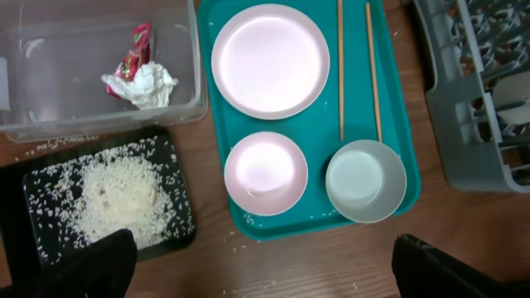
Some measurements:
- pixel of the black tray: [184, 232]
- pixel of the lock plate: Not visible
- rice (x, y): [116, 194]
